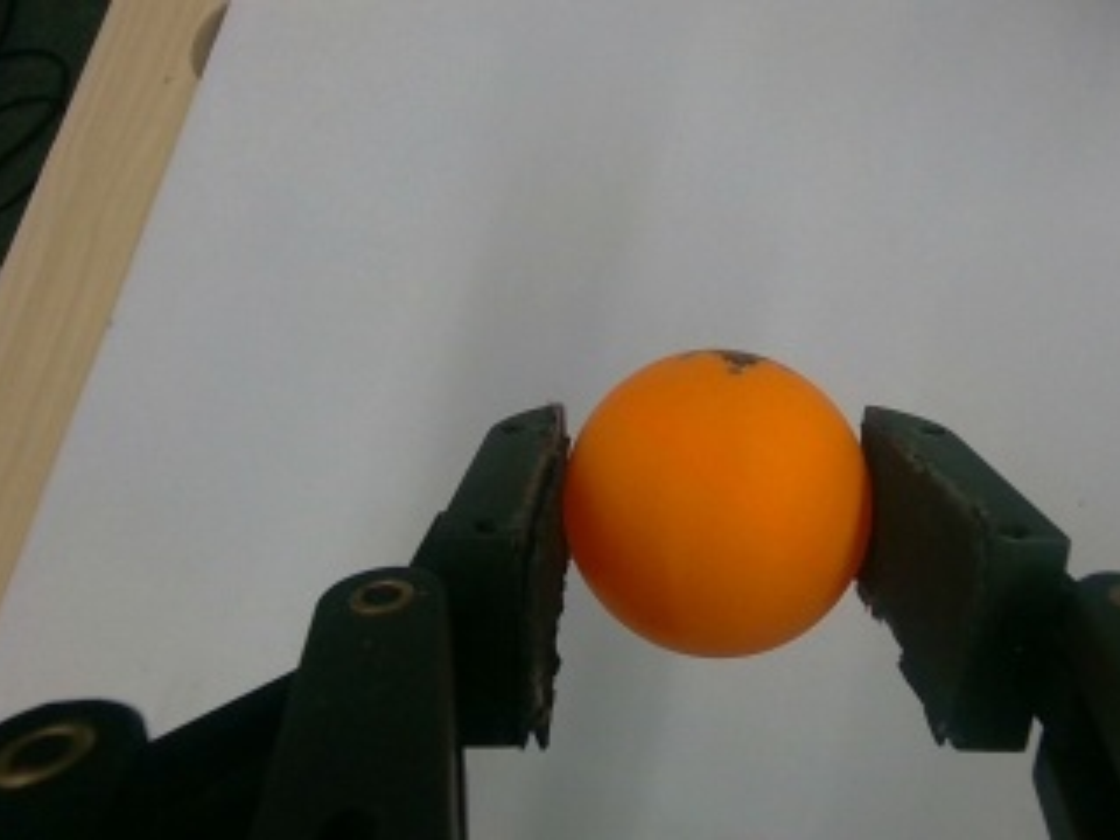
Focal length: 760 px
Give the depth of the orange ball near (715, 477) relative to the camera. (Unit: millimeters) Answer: 77 mm.
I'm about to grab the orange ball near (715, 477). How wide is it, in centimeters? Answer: 3.4 cm.
